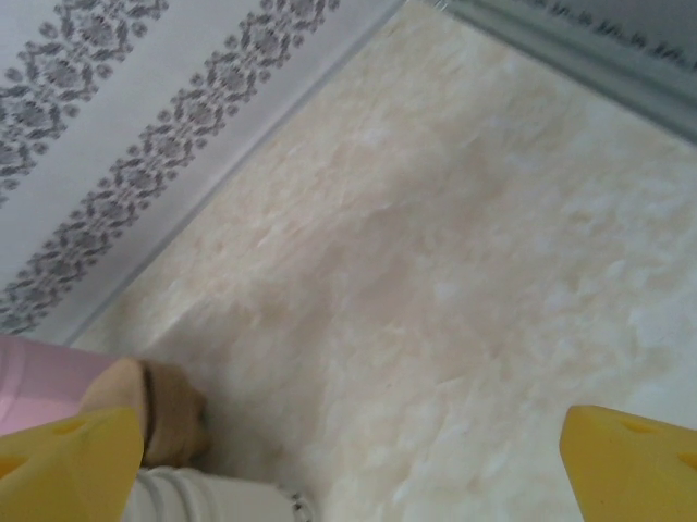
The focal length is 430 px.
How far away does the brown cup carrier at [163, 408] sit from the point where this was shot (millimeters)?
roughly 358 mm
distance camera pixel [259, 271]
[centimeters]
roughly 46.4 cm
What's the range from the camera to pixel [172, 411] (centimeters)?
roughly 36.3 cm
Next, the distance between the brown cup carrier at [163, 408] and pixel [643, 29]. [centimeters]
roughly 50.4 cm
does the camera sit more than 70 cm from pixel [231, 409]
no
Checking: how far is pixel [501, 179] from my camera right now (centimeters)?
roughly 34.6 cm
